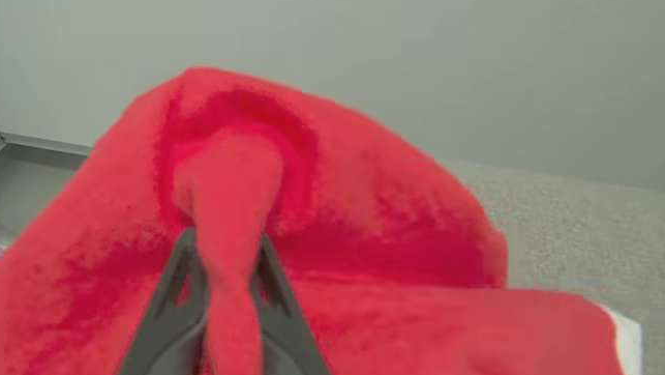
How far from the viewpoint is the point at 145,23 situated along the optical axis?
0.566 meters

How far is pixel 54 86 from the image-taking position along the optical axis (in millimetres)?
650

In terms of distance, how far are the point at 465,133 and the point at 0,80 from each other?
0.632 metres

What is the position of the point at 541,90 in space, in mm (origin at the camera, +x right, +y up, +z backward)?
(194, 91, -549)

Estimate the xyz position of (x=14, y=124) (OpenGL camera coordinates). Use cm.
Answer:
(-49.7, 10.4, -71.5)

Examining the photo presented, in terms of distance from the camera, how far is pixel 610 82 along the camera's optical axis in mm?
534

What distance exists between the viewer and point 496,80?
1.801ft

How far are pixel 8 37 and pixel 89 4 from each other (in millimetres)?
156

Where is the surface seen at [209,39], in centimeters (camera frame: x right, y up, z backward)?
(-13.8, 16.9, -56.8)

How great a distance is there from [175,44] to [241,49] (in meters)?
0.083

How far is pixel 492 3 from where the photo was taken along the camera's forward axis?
1.653 ft

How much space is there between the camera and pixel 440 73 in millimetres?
554

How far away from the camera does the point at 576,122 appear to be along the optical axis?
0.565 meters

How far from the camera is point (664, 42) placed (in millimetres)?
504

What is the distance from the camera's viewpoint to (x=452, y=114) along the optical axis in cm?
58.2

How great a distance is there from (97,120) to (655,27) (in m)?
0.622
